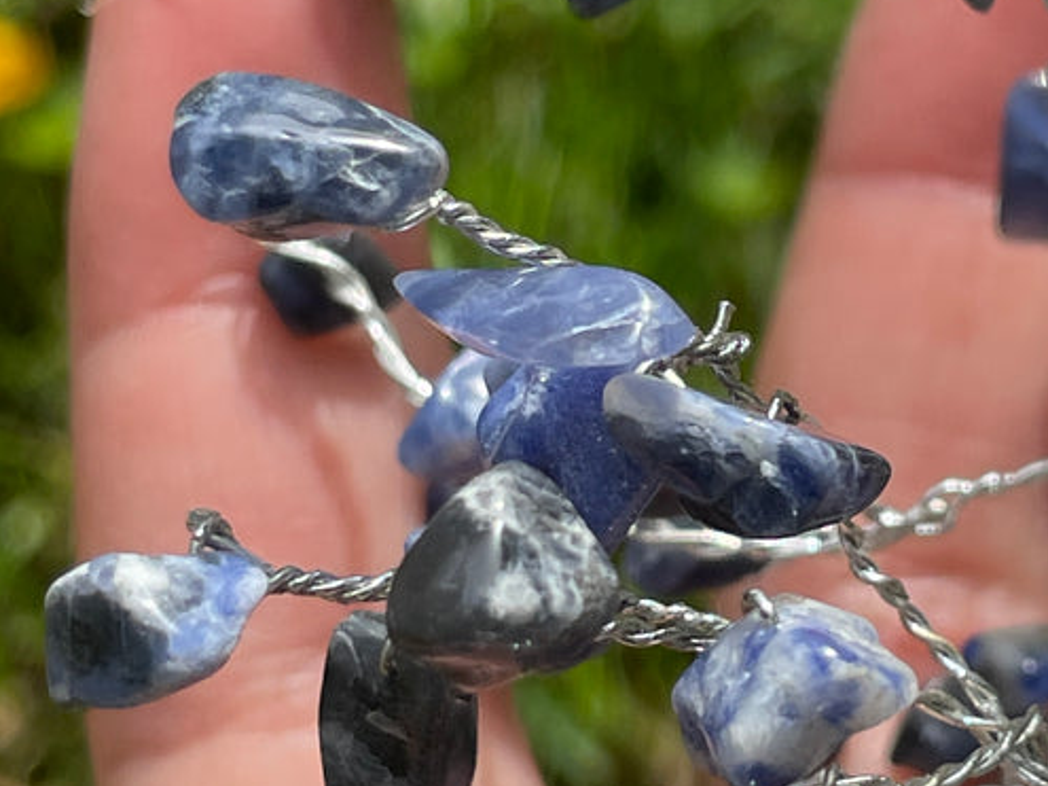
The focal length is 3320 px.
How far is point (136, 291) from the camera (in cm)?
18.6
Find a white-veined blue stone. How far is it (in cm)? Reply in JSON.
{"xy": [786, 693], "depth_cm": 14.0}
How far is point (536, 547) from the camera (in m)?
0.14
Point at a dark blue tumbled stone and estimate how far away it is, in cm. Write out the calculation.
Pixel: (742, 460)
Opposite edges: (604, 409), (869, 505)
Span in pixels = √((869 − 604)² + (505 − 409)²) = 282 px
Actual span ≈ 1.2 cm
Depth = focal length × actual span / span in pixels = 3320 × 1.2 / 282 = 14.1 cm
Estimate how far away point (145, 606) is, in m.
0.15
